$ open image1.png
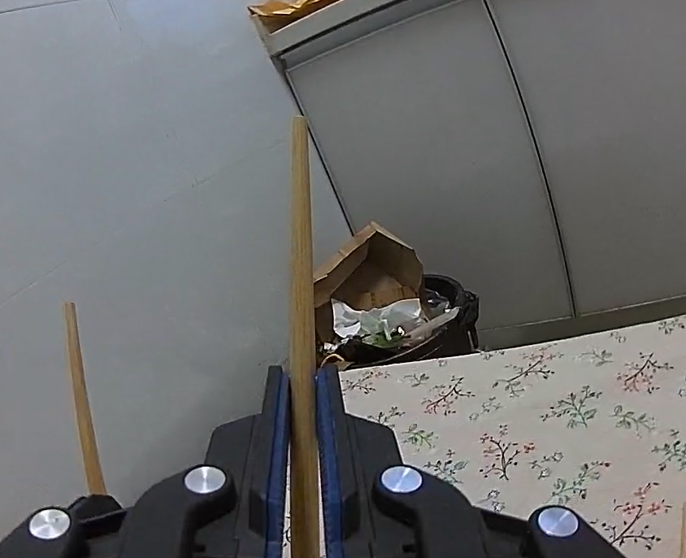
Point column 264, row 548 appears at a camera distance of 7.1 cm.
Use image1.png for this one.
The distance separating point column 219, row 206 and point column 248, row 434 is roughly 63.3 cm.
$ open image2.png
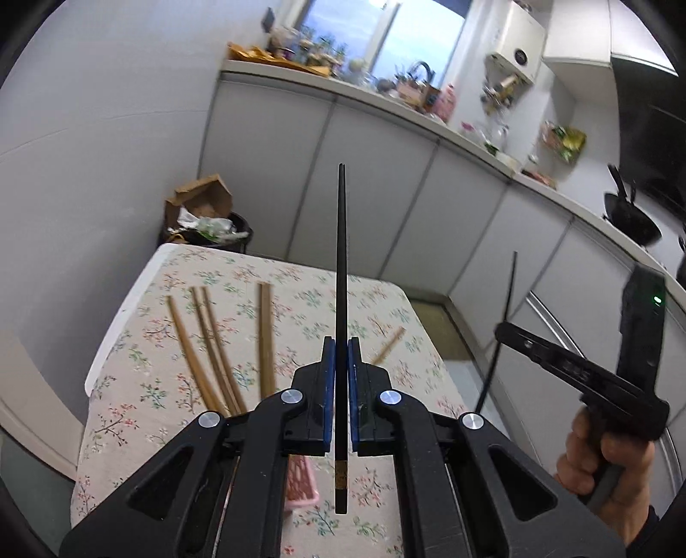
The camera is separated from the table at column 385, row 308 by 57.0 cm.
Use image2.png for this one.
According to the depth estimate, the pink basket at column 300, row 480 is 17.4 cm from the camera.
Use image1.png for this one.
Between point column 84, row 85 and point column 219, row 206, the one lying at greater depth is point column 219, row 206.
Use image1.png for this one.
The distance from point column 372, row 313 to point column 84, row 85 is 48.4 cm.
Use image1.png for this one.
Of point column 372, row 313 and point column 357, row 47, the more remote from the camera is point column 357, row 47.
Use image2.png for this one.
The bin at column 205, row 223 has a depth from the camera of 58.8 cm.
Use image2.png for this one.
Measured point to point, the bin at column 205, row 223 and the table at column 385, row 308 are 48.2 cm apart.
